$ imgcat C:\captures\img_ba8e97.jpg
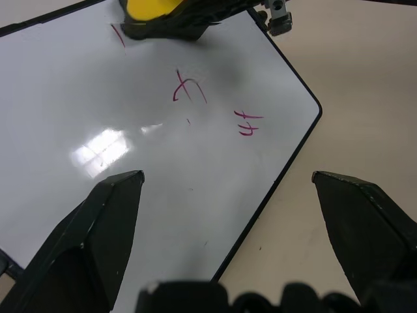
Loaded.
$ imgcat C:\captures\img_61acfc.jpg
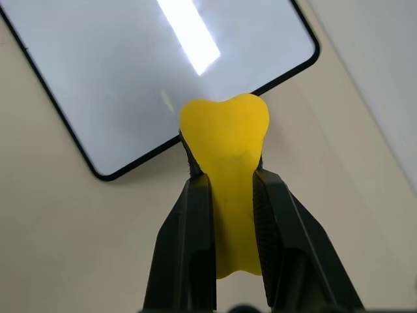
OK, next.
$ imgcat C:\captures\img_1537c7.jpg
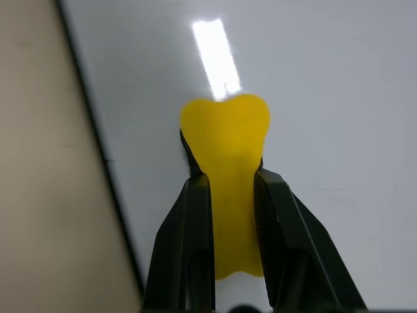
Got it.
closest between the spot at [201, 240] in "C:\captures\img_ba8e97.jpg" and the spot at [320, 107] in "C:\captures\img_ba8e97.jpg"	the spot at [201, 240] in "C:\captures\img_ba8e97.jpg"
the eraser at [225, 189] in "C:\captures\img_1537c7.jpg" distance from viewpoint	96 millimeters
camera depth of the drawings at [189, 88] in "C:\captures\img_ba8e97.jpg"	168 millimeters
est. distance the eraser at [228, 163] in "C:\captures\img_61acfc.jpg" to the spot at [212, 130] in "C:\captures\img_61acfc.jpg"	15 millimeters
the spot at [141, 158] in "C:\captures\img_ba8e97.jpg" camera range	141 millimeters
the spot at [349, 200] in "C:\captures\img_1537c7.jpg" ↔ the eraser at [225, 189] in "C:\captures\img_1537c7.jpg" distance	70 millimeters
